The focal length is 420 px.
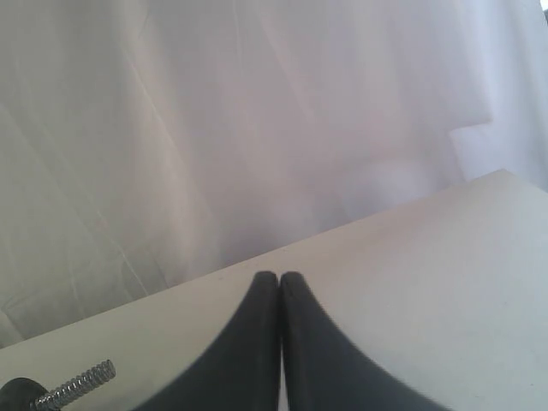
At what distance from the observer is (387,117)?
2.327 feet

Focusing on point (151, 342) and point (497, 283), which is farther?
point (151, 342)

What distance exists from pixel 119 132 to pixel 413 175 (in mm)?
505

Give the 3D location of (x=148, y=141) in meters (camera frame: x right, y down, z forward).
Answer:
(-0.205, -0.077, 0.697)

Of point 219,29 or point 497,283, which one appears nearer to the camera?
point 497,283

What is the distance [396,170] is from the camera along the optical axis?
743 millimetres

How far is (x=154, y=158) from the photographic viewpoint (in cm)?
70.8

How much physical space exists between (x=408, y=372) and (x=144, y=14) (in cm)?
58.7

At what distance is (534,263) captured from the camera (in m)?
0.46

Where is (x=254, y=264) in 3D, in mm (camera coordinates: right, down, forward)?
(-31, 129, 720)

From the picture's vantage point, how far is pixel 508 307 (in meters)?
0.42

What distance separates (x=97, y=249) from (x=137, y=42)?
1.199 ft

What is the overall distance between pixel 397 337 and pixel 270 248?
368 millimetres

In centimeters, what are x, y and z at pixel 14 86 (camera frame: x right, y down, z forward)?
(-39.7, -15.6, 65.3)

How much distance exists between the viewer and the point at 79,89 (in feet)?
2.17

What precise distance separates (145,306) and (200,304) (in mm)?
128

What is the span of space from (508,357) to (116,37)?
0.64m

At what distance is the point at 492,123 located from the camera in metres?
0.72

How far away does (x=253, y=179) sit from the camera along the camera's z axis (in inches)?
28.78

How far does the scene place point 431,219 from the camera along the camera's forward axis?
63.0cm

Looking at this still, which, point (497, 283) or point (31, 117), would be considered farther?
point (31, 117)
